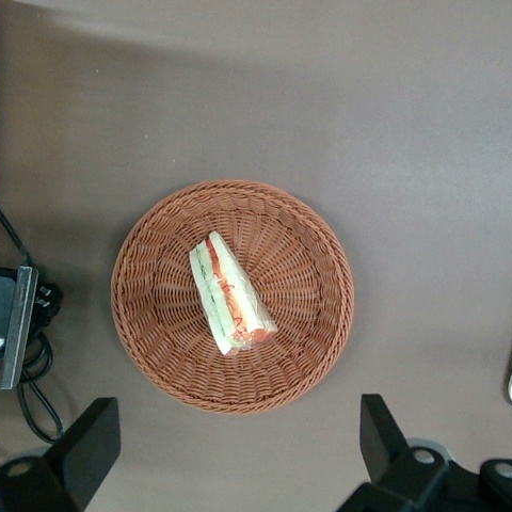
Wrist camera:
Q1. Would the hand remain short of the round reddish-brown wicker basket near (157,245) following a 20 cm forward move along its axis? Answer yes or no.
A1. Yes.

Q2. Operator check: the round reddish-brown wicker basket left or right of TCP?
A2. Left.

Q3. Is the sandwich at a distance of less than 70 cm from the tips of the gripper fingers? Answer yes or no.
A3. Yes.

